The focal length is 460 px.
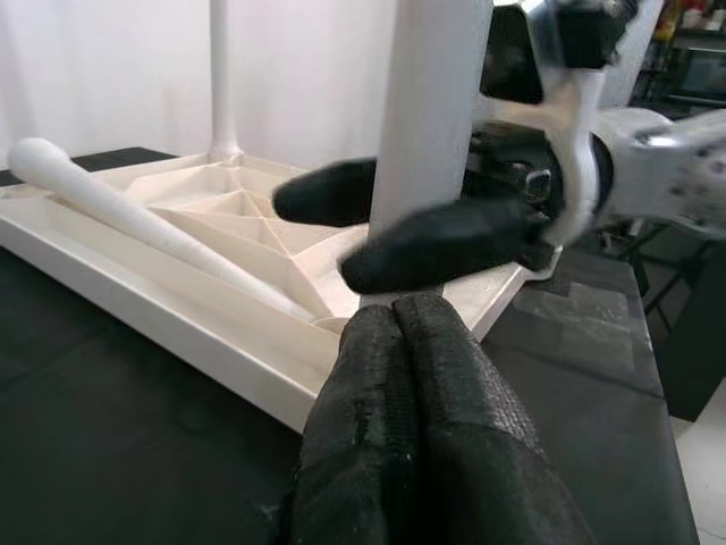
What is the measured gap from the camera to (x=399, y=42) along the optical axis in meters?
0.149

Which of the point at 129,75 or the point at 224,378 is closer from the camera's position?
the point at 224,378

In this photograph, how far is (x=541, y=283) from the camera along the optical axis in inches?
19.01

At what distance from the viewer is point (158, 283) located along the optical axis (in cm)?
34.5

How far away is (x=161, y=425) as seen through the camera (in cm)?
25.4

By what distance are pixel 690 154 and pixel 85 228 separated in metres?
0.420

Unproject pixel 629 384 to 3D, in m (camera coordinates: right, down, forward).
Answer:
(0.196, 0.082, 0.345)

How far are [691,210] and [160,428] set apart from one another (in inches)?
11.54

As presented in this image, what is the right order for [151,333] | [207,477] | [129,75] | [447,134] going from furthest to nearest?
[129,75] → [151,333] → [207,477] → [447,134]

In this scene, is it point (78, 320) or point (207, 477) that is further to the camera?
point (78, 320)

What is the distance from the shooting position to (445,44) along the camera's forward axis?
144 mm

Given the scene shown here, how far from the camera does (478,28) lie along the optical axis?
145 mm

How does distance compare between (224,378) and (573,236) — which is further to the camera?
(224,378)

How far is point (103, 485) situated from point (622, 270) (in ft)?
1.759

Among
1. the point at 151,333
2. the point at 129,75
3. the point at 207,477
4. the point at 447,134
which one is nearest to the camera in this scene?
the point at 447,134

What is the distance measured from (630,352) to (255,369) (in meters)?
0.309

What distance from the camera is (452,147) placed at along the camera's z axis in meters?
0.158

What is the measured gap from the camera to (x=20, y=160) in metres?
0.396

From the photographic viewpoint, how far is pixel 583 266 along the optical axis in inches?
21.03

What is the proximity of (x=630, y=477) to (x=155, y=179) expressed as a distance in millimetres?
507

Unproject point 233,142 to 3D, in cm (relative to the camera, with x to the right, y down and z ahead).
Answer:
(-18.0, -17.8, 62.6)

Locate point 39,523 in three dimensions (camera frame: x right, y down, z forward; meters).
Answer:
(-0.141, 0.107, 0.200)
